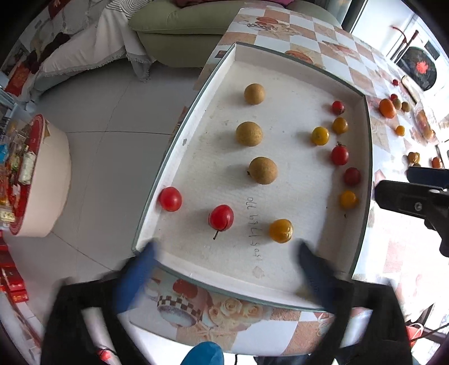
Width across the yellow tomato, please. (Unit: centimetres)
Answer: 2.2 cm
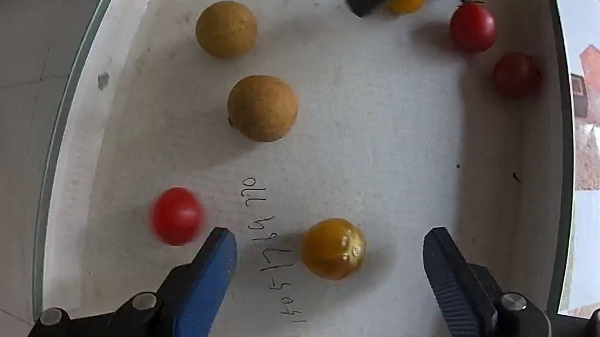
Width across the yellow-brown tomato, please. (Unit: centimetres)
Answer: 2.3 cm
